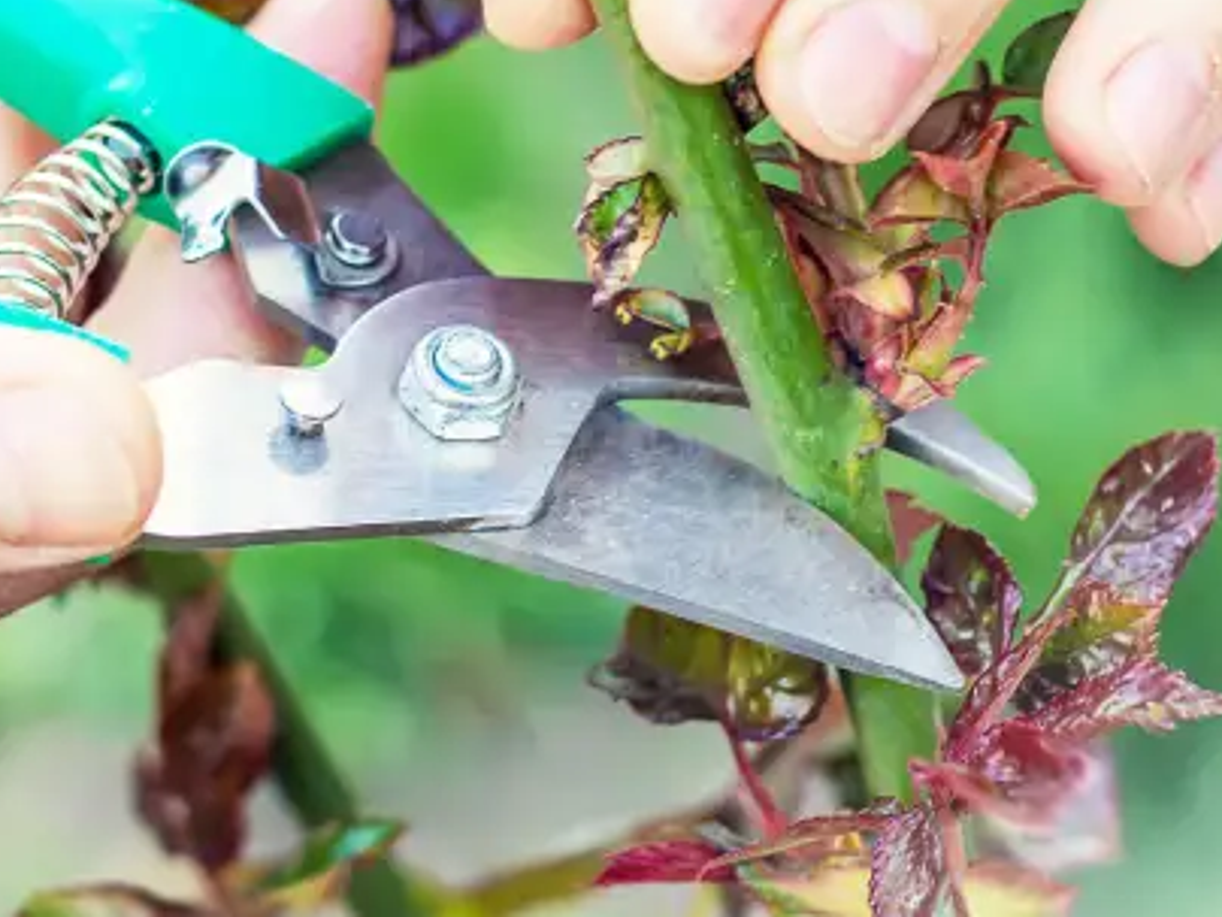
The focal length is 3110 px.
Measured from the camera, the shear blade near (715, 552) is 0.315 metres away.
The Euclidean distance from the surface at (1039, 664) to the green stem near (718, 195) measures 0.063 metres.
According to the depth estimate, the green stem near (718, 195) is 0.287 metres from the camera.
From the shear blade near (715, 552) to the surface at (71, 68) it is 0.126 metres.
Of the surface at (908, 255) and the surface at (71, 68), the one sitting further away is the surface at (71, 68).
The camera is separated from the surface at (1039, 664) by 0.313 metres.
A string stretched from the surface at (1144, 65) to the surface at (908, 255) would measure 0.052 metres.
